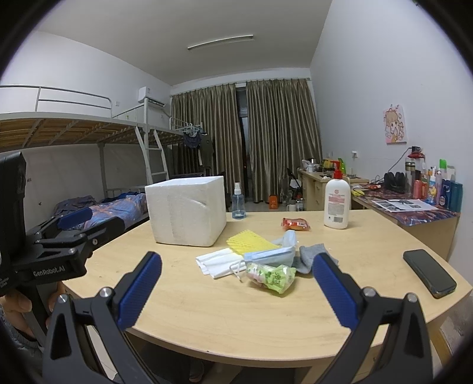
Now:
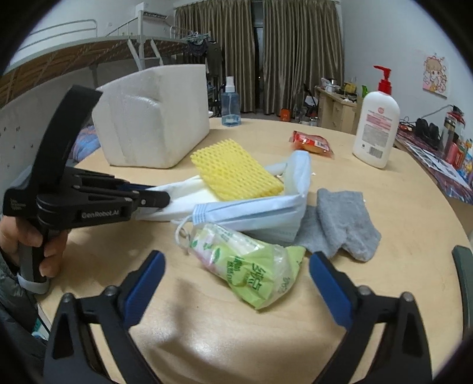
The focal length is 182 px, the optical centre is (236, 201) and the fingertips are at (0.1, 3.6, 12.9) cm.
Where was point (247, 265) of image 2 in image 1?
[273, 273]
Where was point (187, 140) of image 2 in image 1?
[218, 229]
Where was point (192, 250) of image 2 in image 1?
[248, 274]
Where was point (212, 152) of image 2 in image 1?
[239, 237]
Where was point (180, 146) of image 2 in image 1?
[215, 232]
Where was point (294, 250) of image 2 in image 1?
[292, 268]
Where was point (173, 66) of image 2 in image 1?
[210, 179]
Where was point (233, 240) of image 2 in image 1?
[265, 267]
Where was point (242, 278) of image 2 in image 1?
[272, 280]
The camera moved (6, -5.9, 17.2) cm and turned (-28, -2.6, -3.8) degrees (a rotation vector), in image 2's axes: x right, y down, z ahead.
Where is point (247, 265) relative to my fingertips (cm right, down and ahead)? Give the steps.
Same point in image 1: (273, 273)
Lens distortion: too large to triangulate
Depth by eye ~ 10.8 cm
Right of the camera ~ 0.7 cm
Down from the camera ~ 4.0 cm
Offset = (right, down, depth) - fingertips = (0.7, 4.0, 10.8) - (0.1, 3.6, 12.9) = (0.6, 0.4, -2.1) cm
Between the fingers? yes
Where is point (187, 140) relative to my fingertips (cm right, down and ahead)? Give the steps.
Same point in image 1: (218, 229)
Lens distortion: too large to triangulate
Depth by eye ~ 29.5 cm
Right of the camera ~ -8.5 cm
Down from the camera ~ -10.5 cm
Offset = (right, down, depth) - fingertips = (-8.5, -10.5, 29.5) - (0.1, 3.6, 12.9) = (-8.6, -14.1, 16.6) cm
Between the fingers? no
